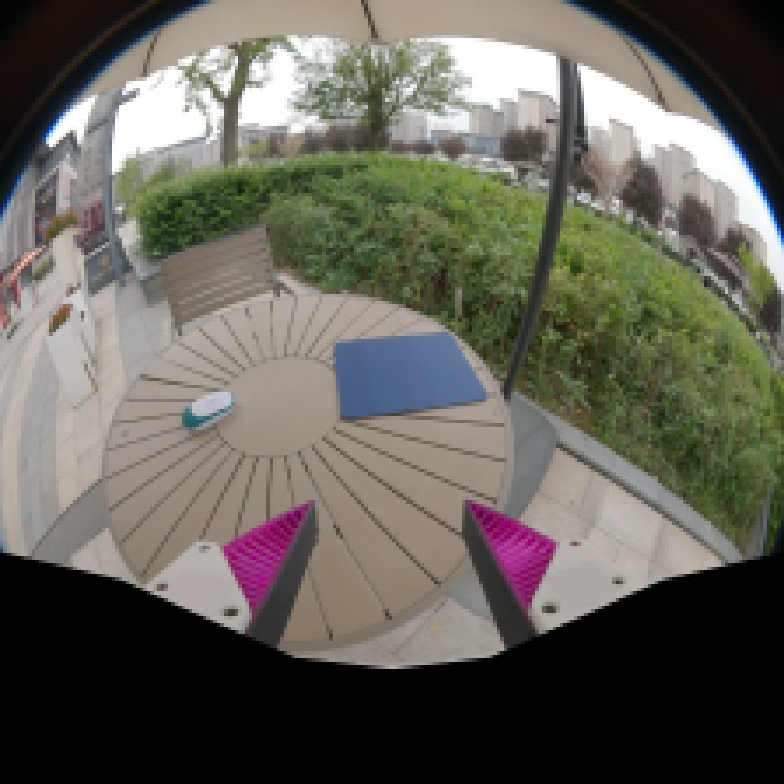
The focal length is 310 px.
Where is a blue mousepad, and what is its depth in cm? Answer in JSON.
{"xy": [411, 372], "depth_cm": 55.9}
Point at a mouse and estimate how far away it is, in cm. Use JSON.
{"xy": [211, 407], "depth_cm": 44.4}
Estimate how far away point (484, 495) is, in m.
0.389
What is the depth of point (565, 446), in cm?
135.3
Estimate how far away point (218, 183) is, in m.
2.262
